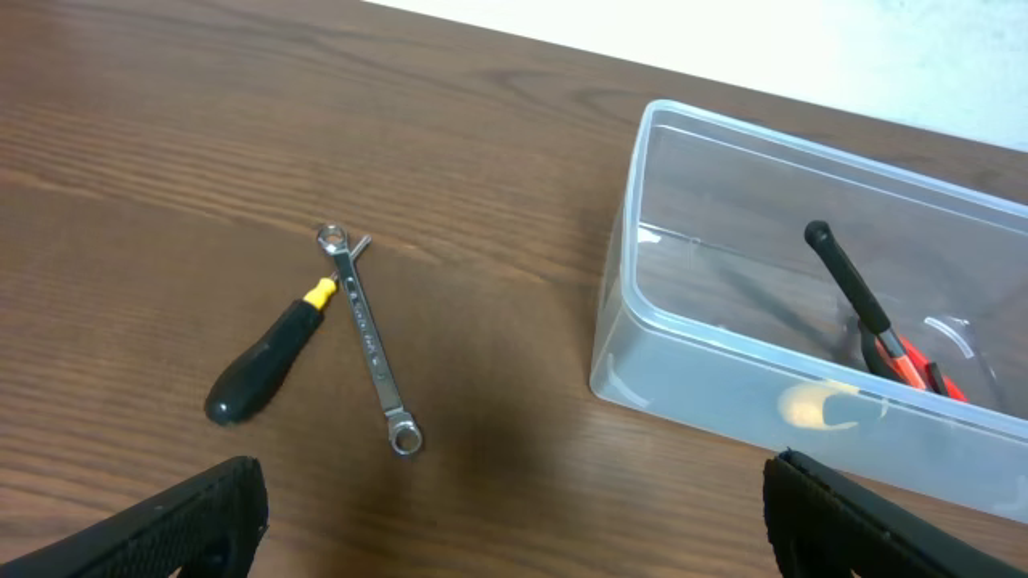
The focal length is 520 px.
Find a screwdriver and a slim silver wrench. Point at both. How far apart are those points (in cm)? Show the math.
Screwdriver: at (248, 384), depth ≈ 26.3 cm
Slim silver wrench: at (405, 434), depth ≈ 27.4 cm
Difference across the image ≈ 8.3 cm
Depth difference = 27.4 - 26.3 = 1.1 cm
Straight-line distance = √(difference across the image² + depth difference²) = √(8.3² + 1.1²) = 8.4 cm
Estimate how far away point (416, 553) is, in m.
0.24
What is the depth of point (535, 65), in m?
0.56
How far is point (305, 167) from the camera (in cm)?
40.2
